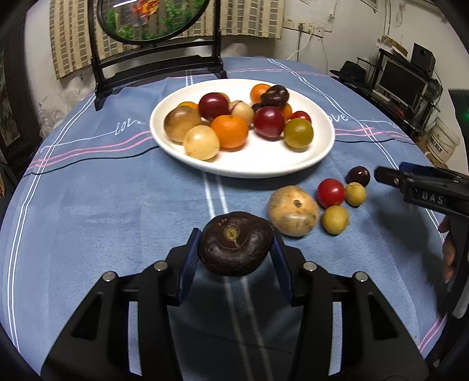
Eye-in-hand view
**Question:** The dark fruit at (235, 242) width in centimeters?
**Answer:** 4.1cm

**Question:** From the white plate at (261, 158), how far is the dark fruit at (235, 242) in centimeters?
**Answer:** 12.5cm

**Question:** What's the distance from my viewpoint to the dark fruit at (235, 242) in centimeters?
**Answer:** 10.1cm

